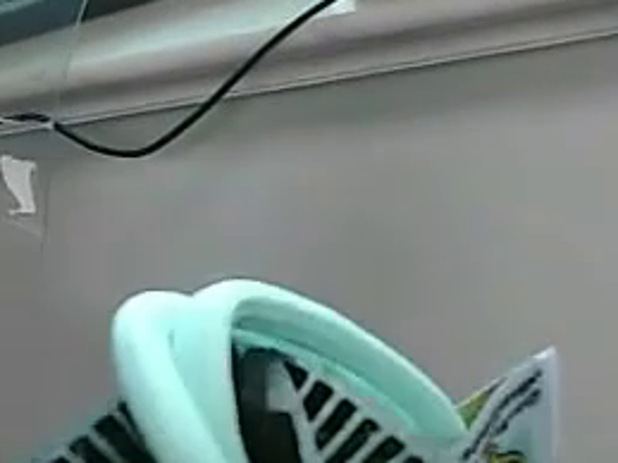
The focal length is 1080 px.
**Question:** Please report the distance between the lens and the white ledge located at column 538, row 17. (in mm) Leave out the unit.
**Answer:** 384

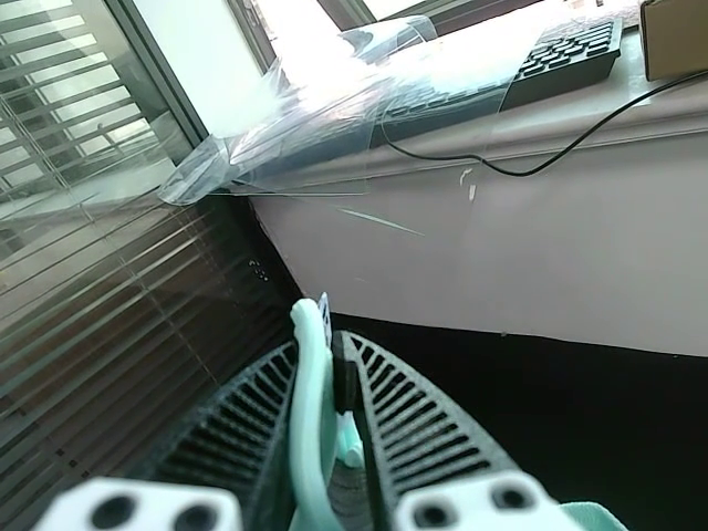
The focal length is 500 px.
**Question:** Please report the distance between the lens and the keyboard located at column 570, row 50. (in mm) Leave out the unit.
**Answer:** 426

